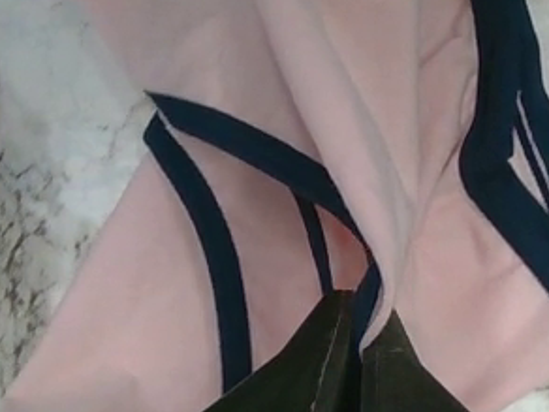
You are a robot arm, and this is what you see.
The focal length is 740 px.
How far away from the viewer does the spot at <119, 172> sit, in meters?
0.213
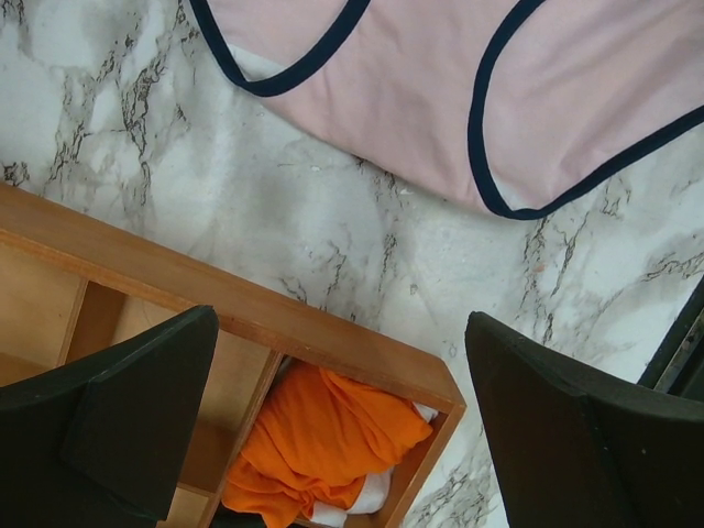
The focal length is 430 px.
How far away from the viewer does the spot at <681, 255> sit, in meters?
0.233
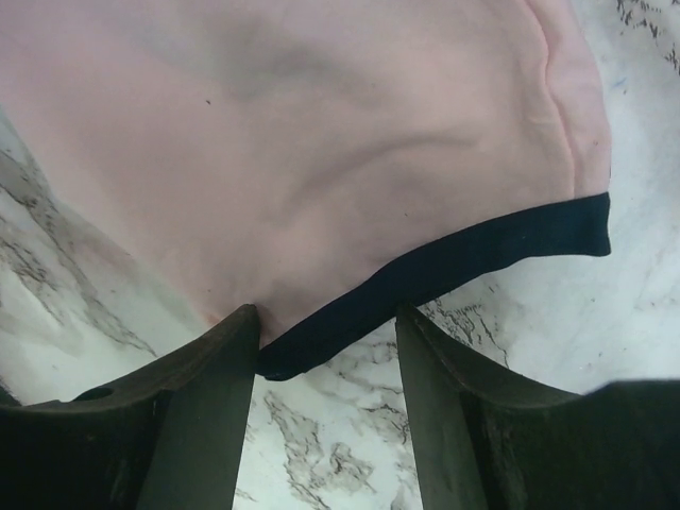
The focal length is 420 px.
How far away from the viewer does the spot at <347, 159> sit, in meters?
0.136
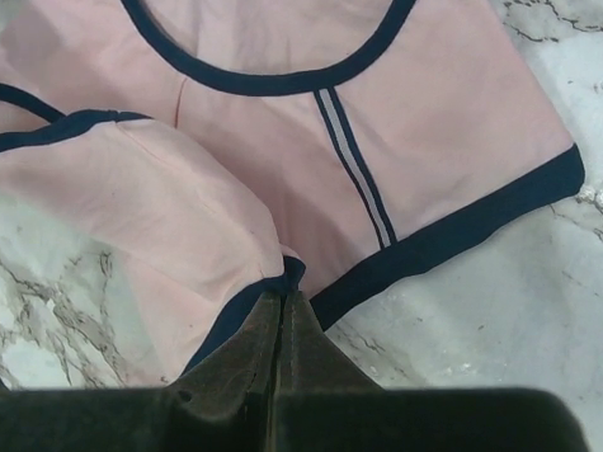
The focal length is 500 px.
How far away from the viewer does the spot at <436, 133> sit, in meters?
0.189
